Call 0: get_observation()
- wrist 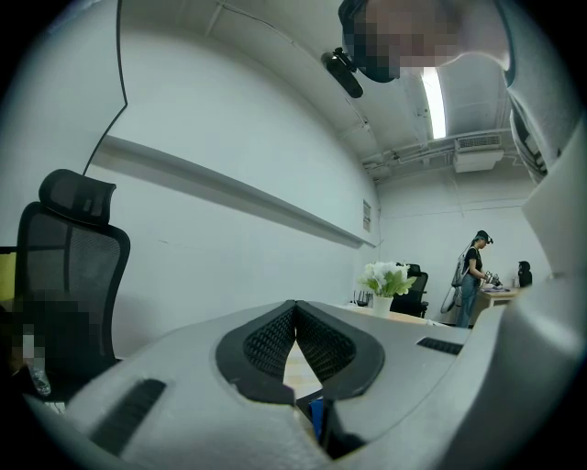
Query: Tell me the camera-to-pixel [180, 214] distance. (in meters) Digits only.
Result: 0.741
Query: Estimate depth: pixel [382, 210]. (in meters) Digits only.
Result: 2.731
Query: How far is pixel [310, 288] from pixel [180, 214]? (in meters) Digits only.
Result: 1.385
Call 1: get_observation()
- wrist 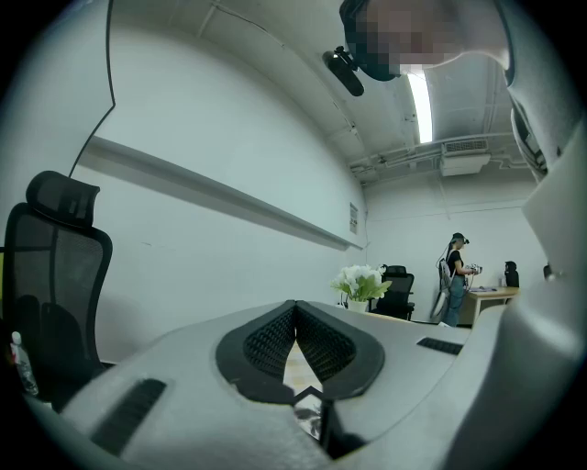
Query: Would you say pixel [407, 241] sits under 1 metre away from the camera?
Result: No.
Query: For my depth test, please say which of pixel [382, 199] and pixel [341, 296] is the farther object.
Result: pixel [382, 199]
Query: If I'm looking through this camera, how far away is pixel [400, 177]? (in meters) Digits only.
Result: 2.493
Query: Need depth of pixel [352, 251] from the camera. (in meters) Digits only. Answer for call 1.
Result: 2.518
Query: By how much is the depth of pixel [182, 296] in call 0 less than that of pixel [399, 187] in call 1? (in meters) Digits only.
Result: 1.788
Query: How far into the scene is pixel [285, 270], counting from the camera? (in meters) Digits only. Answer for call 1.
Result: 1.385
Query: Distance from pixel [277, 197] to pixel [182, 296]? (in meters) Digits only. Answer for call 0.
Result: 0.979
